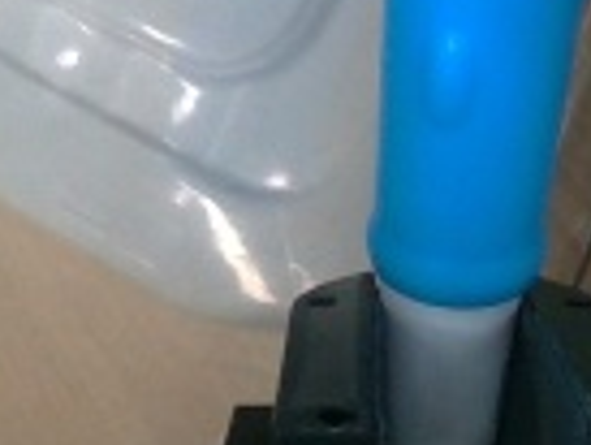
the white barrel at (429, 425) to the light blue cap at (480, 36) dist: 0.042 m
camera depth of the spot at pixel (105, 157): 0.177 m
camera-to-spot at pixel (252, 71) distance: 0.168 m
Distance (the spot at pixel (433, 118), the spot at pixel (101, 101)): 0.105 m
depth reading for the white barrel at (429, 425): 0.099 m
